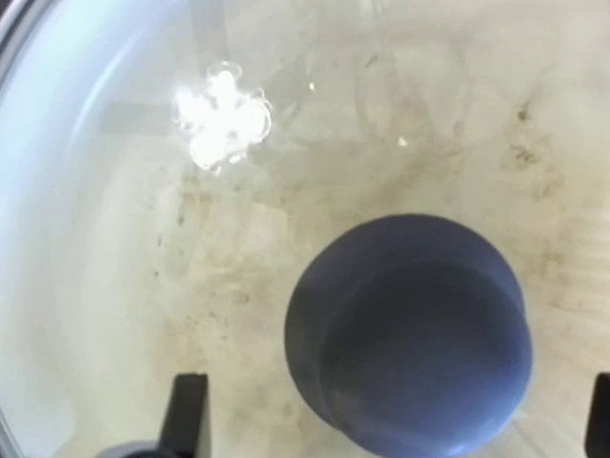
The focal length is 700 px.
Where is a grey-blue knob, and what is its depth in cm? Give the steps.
Pixel: (410, 353)
Opposite edges: (311, 262), (515, 410)
Size in pixels = sqrt((515 - 311)**2 + (410 - 262)**2) = 252 px
Actual size ~ 6.2 cm
Depth = focal length * actual size / size in pixels = 700 * 6.2 / 252 = 17.2 cm
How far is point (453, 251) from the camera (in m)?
0.172
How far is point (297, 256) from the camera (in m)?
0.275
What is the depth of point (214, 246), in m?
0.273
